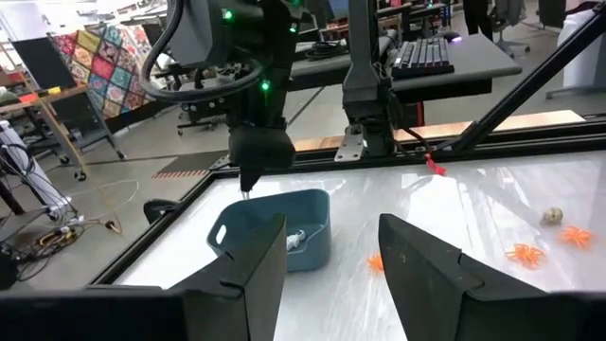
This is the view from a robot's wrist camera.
### Tell me the sideways distance I'd have to cover to line up with the orange spider located at 526,254. I need it in centimeters. Number only. Use signs: + is left.
-21.9

### Tell me the sideways distance I'd have to cover to line up with the blue-grey bin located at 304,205. I need it in centimeters. Number only. Positive means left.
+1.3

### Depth estimate for the blue-grey bin, please. I need it in centimeters. Number only.
43.1

### how far do the fingers have to go forward to get to the orange spider located at 526,254
I need it in centimeters. Number only.
17.2

### Say whether I should move up or down, in my camera's view, to point at the orange spider located at 526,254.
down

